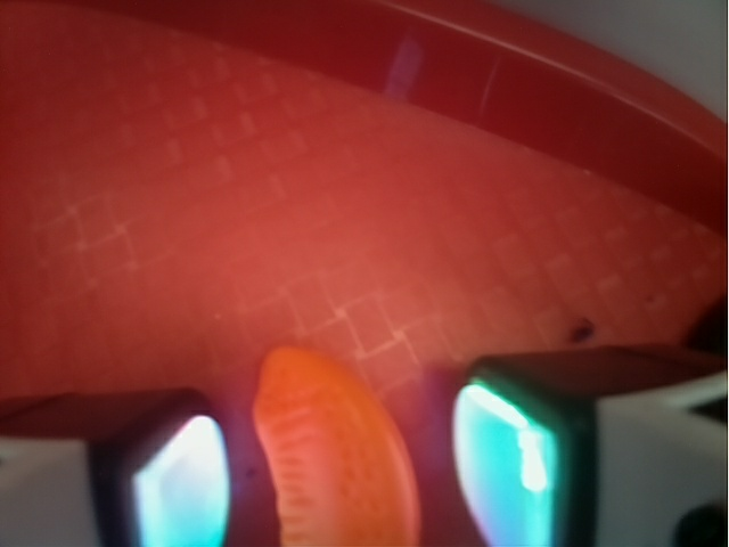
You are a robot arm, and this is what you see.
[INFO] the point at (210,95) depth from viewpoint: 7.4 cm
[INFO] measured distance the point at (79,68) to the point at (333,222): 6.5 cm
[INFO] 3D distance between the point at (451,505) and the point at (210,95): 8.8 cm
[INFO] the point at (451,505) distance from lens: 6.0 cm
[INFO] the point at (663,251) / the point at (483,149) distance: 4.2 cm
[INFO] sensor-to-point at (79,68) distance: 7.4 cm
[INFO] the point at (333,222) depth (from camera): 6.9 cm
